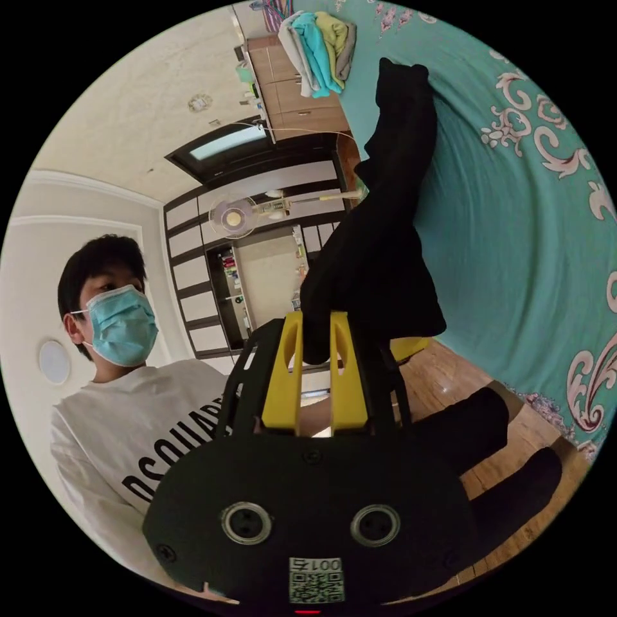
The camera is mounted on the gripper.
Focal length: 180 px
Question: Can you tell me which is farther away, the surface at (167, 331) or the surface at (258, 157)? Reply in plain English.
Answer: It would be the surface at (167, 331).

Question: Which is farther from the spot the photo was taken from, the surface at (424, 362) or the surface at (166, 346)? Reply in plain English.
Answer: The surface at (166, 346) lies farther out.

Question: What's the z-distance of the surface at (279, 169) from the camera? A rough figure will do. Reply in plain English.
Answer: Estimated at 2.5 meters.

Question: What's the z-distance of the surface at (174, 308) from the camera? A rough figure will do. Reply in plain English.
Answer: Maybe 3.0 meters.

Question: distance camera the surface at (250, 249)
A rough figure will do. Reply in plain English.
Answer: Estimated at 3.2 meters.

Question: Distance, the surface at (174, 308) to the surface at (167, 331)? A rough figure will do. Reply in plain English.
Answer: Just about 0.5 meters.

